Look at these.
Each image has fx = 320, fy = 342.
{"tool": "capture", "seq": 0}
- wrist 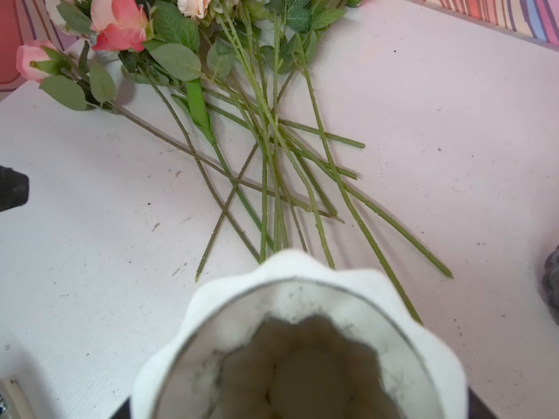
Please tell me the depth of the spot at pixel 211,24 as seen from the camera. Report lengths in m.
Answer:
0.398
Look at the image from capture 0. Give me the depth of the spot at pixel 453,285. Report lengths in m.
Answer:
0.296
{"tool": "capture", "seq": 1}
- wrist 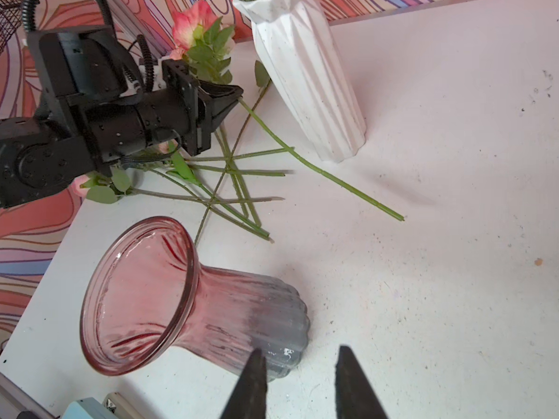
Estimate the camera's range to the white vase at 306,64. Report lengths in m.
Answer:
0.307
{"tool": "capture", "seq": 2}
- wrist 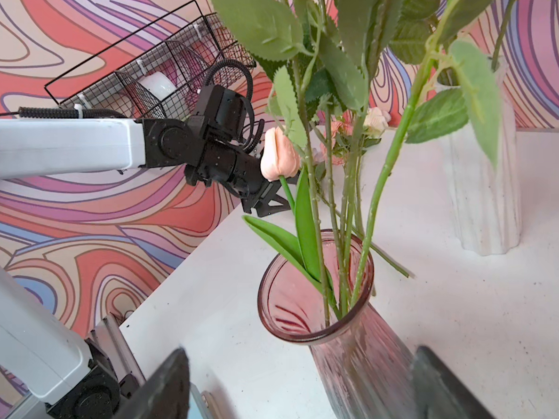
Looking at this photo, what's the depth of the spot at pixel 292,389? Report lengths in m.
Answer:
0.431
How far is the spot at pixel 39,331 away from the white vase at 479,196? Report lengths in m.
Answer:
0.522
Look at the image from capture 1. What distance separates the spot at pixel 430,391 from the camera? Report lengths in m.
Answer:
0.304
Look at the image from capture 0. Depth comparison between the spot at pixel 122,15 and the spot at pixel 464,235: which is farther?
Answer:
spot at pixel 122,15
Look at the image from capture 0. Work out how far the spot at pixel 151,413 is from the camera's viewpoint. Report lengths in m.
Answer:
0.068
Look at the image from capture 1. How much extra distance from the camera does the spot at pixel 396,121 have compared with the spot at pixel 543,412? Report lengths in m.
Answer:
0.169
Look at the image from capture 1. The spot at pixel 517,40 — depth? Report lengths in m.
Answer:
0.396
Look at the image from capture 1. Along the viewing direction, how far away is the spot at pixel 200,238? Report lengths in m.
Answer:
0.510
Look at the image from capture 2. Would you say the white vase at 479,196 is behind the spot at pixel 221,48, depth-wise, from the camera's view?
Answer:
nope
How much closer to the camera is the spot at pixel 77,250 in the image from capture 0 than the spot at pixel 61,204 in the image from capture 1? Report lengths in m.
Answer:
0.373
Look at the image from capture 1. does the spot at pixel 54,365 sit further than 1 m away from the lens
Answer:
nope
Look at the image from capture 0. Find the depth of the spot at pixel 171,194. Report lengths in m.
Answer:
0.370
